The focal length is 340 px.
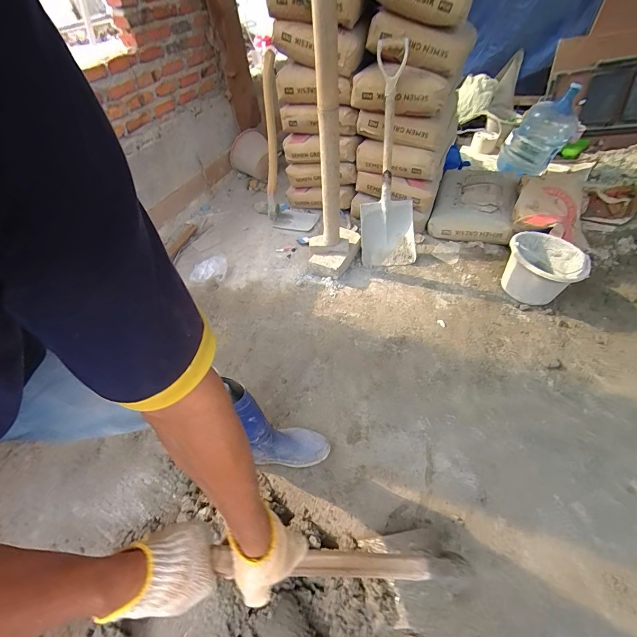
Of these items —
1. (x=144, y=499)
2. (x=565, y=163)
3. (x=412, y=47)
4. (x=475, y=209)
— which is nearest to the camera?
(x=144, y=499)

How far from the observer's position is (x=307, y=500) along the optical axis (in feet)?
2.925

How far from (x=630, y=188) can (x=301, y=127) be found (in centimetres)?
160.3

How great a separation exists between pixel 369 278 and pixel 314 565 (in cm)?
115.0

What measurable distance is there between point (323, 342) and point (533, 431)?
27.68 inches

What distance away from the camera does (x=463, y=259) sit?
151.0 centimetres

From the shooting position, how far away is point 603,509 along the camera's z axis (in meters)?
0.869

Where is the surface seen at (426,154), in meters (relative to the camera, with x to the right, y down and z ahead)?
(0.460, -0.698, 1.434)

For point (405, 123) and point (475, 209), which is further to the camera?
point (475, 209)

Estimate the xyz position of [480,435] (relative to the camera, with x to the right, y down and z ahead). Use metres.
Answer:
(0.477, 0.346, 0.995)

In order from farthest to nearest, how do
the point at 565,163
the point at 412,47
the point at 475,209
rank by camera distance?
the point at 565,163
the point at 475,209
the point at 412,47

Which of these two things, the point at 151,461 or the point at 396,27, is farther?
the point at 396,27

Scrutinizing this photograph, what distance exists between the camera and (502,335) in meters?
1.231

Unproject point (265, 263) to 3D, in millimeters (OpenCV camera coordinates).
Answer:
(-252, -265, 1617)

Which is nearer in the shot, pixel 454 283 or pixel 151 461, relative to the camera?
pixel 151 461

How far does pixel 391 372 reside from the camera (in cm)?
114.1

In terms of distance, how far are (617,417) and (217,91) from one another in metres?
2.609

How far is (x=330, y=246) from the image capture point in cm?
147.0

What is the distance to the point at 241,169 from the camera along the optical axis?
231.3cm

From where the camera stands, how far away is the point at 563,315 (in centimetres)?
127.5

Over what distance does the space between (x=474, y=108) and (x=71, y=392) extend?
2622 mm

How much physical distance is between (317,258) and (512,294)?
79.7 centimetres

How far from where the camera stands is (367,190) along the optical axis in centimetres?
162.7
